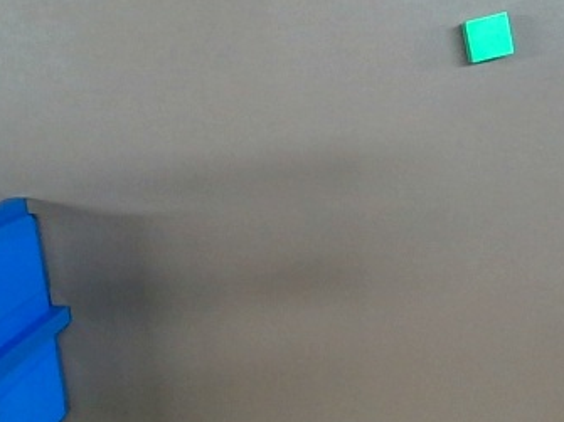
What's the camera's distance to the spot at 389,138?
Looks like 59.9 centimetres.
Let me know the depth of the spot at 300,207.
It's roughly 63.1 centimetres from the lens.
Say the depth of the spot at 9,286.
61.9 centimetres from the camera.
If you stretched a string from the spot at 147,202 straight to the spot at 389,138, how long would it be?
Somewhere around 24.5 centimetres.
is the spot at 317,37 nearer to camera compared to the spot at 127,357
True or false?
True.
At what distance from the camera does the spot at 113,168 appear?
The depth is 65.6 centimetres.
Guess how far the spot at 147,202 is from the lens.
Roughly 65.9 centimetres from the viewpoint.
